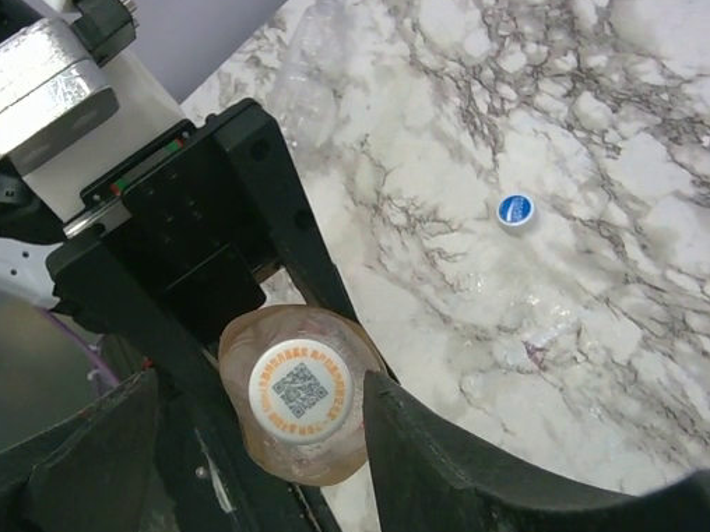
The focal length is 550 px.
Does the small blue bottle cap near (516, 212) appear somewhere other than left of the photo's centre? yes
Were both items moved onto the same ray from the camera without changing their distances, which would be the occluder, the small blue bottle cap near (516, 212) or the white cap near (301, 383)? the white cap
Is the list [the white cap near (301, 383), the small blue bottle cap near (516, 212)] already sorted by image x from largest to smallest, with x growing rightward? no
